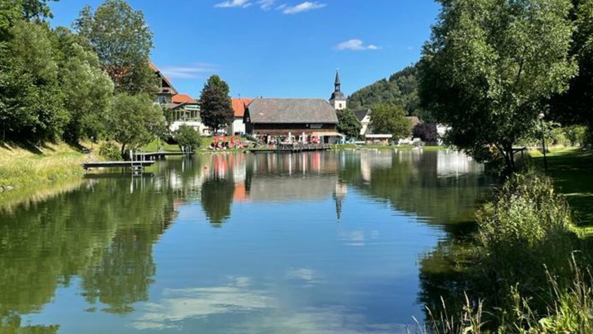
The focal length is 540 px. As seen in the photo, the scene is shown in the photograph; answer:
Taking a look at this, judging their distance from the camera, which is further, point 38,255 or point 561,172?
point 561,172

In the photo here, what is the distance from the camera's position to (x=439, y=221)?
60.6 feet

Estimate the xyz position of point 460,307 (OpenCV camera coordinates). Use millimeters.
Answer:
(2683, 2289, 8807)

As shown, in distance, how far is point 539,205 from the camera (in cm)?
1377

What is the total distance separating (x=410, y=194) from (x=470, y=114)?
6287 mm

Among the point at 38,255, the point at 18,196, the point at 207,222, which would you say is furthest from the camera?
the point at 18,196

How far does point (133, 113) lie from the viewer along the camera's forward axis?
50.5m

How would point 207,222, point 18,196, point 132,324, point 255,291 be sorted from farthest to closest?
point 18,196
point 207,222
point 255,291
point 132,324

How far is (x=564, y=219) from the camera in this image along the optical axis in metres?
11.5

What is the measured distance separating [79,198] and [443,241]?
58.7 feet

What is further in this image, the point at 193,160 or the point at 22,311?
the point at 193,160

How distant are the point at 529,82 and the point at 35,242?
1780 centimetres

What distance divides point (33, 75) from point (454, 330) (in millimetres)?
41284

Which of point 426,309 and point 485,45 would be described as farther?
point 485,45

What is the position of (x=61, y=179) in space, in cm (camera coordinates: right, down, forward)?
(-1518, 79, 3464)

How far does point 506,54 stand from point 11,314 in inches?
731

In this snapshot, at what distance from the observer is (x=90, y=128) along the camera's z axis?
159 feet

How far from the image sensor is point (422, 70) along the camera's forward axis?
28.3 meters

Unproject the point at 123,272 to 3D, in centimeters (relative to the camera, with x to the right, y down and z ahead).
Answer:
(-385, 236, 1200)

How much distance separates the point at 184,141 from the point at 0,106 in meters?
41.1

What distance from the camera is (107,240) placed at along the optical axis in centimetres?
1557

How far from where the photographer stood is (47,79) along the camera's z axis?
42.8 meters

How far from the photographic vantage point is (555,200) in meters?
13.9
